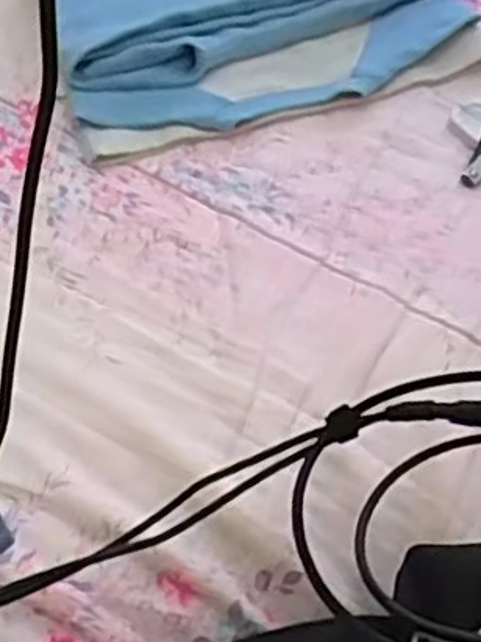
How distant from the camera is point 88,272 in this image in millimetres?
628

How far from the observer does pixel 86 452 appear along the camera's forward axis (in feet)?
1.857

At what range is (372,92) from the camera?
2.376 feet

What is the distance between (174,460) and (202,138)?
0.833ft

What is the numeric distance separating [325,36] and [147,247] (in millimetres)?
237

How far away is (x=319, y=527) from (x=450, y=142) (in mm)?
312

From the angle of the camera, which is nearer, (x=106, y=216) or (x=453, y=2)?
(x=106, y=216)

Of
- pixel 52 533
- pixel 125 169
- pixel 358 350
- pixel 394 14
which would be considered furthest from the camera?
pixel 394 14

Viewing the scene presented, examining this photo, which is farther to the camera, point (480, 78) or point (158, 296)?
point (480, 78)

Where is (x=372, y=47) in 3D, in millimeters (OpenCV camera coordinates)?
(101, -211, 740)

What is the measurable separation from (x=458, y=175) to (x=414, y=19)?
148 mm

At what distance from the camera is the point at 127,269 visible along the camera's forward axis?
632 mm

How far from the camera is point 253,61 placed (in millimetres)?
726

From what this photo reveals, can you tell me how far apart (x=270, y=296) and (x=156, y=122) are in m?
0.167

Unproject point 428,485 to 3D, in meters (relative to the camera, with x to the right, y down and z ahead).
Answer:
(0.112, 0.099, 0.578)

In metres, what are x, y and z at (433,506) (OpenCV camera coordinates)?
(0.115, 0.112, 0.577)

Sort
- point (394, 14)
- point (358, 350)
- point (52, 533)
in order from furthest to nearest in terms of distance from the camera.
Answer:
point (394, 14) → point (358, 350) → point (52, 533)

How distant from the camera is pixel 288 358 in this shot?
60.6 cm

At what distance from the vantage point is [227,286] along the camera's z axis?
0.628 m

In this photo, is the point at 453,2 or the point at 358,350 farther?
the point at 453,2

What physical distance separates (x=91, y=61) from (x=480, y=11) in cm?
31.2

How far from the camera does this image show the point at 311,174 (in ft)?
2.255

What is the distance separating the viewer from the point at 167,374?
59.3 centimetres
